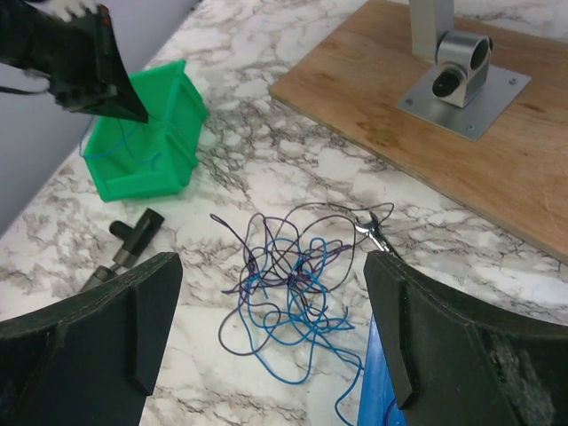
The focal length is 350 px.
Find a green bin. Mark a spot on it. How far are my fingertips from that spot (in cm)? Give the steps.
Where the fingertips would meet: at (272, 261), depth ≈ 14.9 cm
Green bin: at (137, 160), depth ≈ 51.3 cm
Ahead = object depth - fingertip depth = 51.3 - 14.9 = 36.4 cm
Right of the fingertips ≈ -21.5 cm
Down from the fingertips ≈ -10.0 cm
Straight-line distance = √(ahead² + right² + down²) = √(36.4² + (-21.5)² + (-10.0)²) = 43.4 cm
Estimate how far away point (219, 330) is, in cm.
34.7
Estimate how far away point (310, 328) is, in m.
0.320
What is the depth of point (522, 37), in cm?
39.3
